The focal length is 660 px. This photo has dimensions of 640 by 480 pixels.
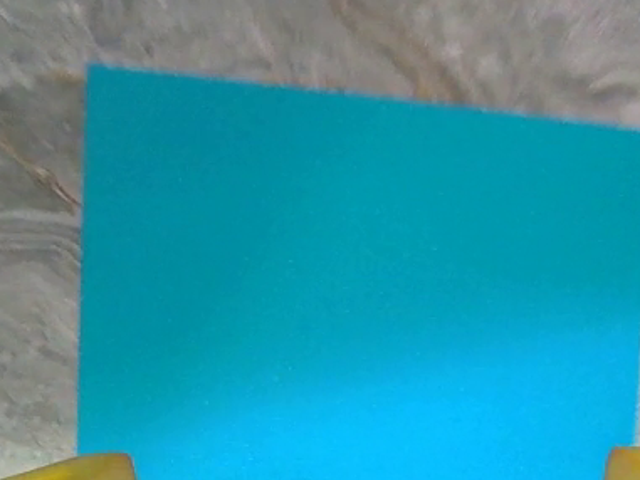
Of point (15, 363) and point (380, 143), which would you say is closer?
point (15, 363)

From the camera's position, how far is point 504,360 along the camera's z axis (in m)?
0.222

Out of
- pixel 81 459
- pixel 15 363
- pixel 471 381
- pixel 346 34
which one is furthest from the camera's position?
pixel 471 381

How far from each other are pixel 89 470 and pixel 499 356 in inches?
6.46

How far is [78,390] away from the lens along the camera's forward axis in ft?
0.588

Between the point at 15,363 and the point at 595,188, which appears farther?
the point at 595,188

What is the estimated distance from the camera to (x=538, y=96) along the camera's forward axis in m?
0.219

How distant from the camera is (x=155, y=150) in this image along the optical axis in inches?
7.15

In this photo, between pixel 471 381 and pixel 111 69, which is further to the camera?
pixel 471 381

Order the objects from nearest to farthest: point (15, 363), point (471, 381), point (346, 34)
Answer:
point (15, 363), point (346, 34), point (471, 381)

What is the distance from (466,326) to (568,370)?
4.7 cm

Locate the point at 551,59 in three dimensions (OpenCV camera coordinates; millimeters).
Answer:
(79, -62, 220)

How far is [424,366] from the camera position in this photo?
212 millimetres

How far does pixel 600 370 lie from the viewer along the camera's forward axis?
0.235 m

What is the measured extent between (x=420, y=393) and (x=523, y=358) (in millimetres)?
40

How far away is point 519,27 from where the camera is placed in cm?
21.5

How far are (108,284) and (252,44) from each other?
0.078 meters

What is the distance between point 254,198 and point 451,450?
106 millimetres

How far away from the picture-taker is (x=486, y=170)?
0.705 ft

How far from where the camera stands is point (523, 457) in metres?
0.227

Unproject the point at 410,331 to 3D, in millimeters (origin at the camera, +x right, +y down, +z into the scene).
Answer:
(29, 29, 210)

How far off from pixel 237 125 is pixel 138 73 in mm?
30

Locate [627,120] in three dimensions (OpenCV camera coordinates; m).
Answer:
(0.112, -0.044, 0.232)
